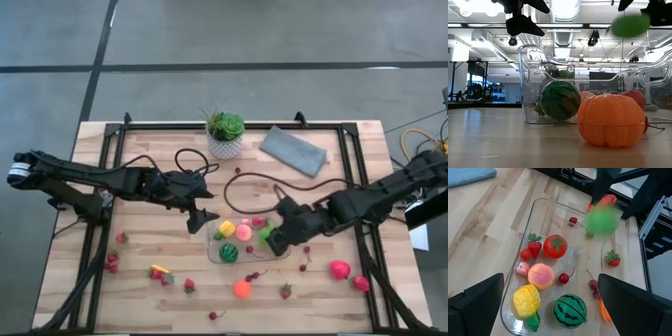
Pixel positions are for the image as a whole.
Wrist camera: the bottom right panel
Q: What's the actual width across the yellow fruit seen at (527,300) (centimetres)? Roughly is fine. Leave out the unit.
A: 5
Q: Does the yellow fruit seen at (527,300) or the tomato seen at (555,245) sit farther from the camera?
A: tomato
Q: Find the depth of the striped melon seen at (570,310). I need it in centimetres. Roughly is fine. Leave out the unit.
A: 26
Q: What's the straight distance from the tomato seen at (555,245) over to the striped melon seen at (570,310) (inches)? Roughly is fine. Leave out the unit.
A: 5
